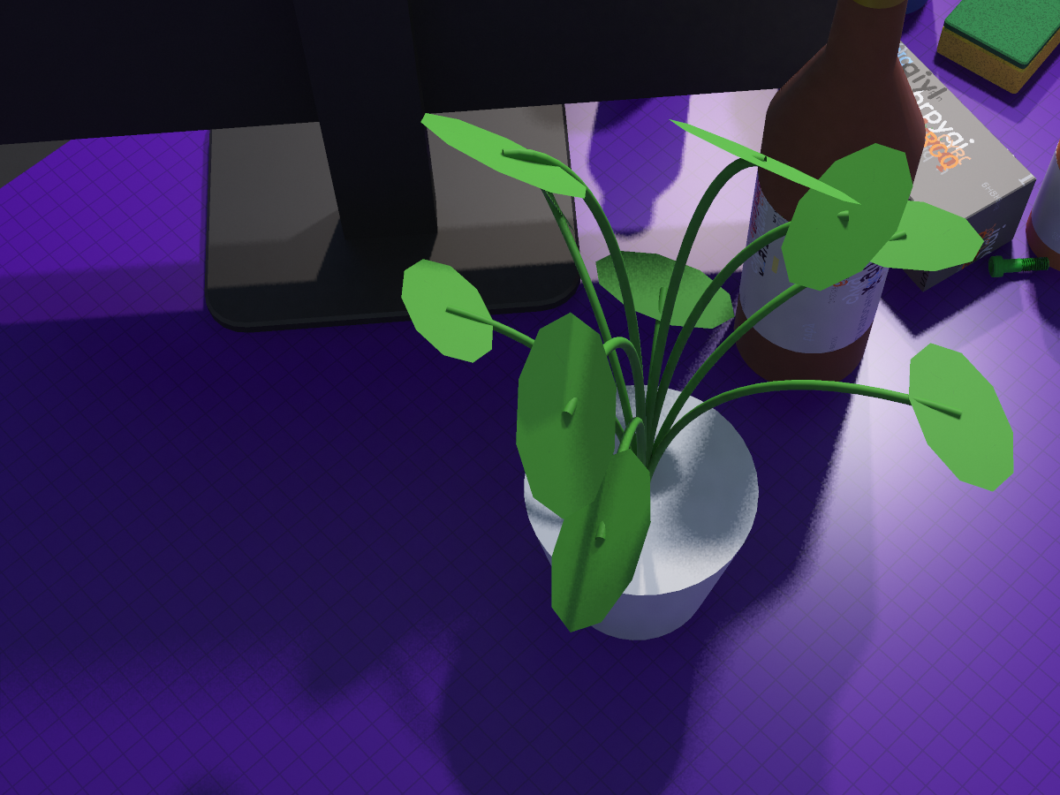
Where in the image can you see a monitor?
(374, 124)

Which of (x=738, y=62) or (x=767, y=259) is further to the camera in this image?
(x=738, y=62)

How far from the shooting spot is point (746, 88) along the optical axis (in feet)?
3.04

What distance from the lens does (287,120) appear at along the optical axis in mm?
924

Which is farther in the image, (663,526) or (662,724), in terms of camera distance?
(662,724)

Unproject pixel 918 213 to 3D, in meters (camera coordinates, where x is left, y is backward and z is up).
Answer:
(-0.163, -0.698, 0.077)

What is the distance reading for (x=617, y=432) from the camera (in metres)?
0.75

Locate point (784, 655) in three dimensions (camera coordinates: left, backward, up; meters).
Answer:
(-0.132, -0.858, -0.133)

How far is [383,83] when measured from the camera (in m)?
0.86

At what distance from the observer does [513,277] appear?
96.5cm

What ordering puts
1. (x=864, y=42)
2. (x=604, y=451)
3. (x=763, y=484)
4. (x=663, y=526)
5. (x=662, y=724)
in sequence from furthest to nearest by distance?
(x=763, y=484), (x=662, y=724), (x=663, y=526), (x=864, y=42), (x=604, y=451)

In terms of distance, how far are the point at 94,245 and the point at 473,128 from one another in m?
0.49

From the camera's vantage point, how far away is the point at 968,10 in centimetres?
102.9

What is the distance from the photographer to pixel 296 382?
37.25 inches

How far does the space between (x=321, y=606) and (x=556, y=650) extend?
126mm

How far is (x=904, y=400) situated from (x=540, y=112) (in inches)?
17.56

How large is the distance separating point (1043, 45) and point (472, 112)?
352 millimetres

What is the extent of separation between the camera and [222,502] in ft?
2.99
